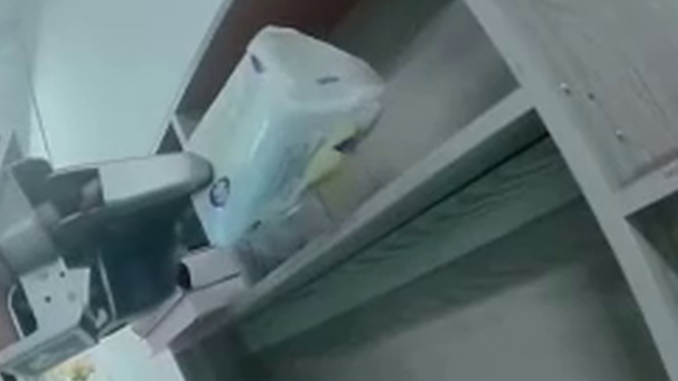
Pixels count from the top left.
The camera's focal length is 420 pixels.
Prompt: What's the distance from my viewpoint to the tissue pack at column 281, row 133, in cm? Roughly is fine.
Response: 24 cm

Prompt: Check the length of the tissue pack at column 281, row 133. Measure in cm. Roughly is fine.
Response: 15 cm

